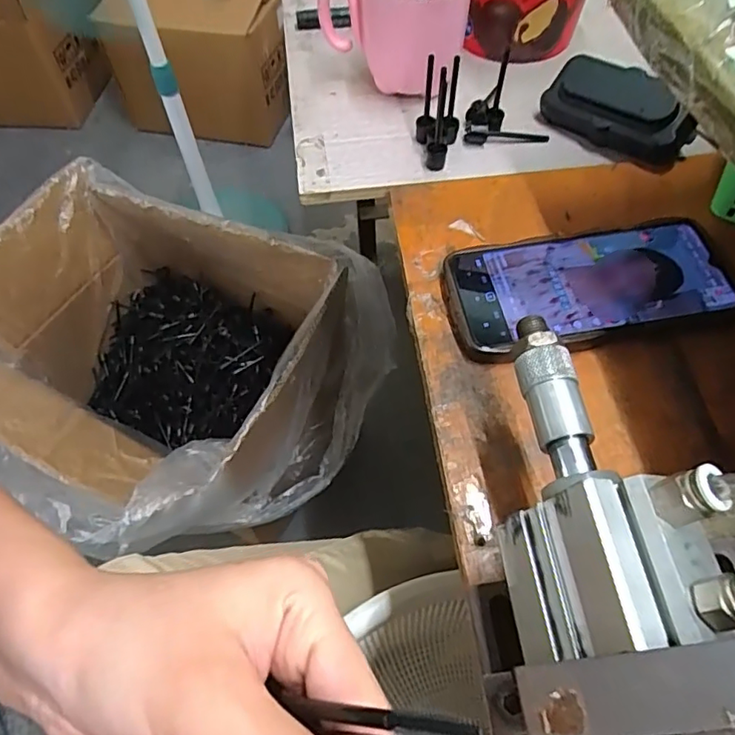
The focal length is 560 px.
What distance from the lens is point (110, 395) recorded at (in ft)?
3.239

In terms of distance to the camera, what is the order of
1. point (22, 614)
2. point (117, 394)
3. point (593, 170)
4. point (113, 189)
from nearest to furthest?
1. point (22, 614)
2. point (593, 170)
3. point (113, 189)
4. point (117, 394)

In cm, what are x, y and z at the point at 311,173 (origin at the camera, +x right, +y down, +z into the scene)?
(-4.1, -14.4, 41.1)

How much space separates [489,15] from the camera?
0.446m

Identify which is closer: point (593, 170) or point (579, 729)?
point (579, 729)

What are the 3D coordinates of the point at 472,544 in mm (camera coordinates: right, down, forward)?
(50, 85, 266)

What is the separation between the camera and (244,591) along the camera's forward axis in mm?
158

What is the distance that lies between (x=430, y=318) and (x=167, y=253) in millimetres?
748

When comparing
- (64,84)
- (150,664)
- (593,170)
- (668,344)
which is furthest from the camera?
(64,84)

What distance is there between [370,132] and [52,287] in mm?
663

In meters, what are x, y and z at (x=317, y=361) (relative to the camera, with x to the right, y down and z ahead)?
(-0.061, -0.008, 0.679)

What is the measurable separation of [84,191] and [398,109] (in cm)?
61.2

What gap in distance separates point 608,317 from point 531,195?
0.391ft

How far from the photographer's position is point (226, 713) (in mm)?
133

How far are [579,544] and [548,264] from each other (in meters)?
0.201

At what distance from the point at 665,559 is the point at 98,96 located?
1830 mm

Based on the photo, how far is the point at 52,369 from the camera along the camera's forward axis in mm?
914

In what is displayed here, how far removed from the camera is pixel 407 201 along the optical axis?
38.8cm

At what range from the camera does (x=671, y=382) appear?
309 millimetres

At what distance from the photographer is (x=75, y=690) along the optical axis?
0.144 m

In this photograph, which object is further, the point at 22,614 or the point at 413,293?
the point at 413,293

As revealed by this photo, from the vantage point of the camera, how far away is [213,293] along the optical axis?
0.998 metres

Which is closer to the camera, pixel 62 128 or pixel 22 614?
pixel 22 614
